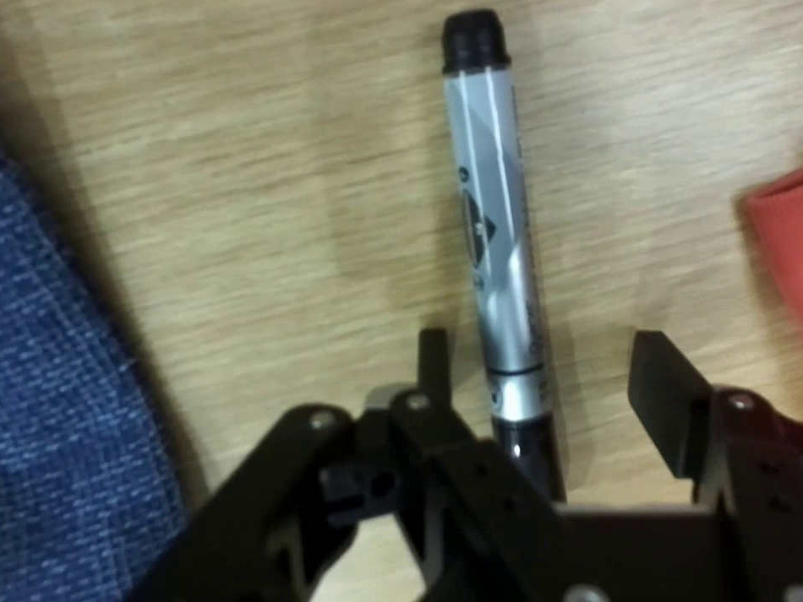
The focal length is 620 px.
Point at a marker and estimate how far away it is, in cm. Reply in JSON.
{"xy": [480, 105], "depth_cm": 13.9}
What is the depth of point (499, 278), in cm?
15.2
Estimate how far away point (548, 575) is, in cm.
7.3
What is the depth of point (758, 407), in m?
0.123
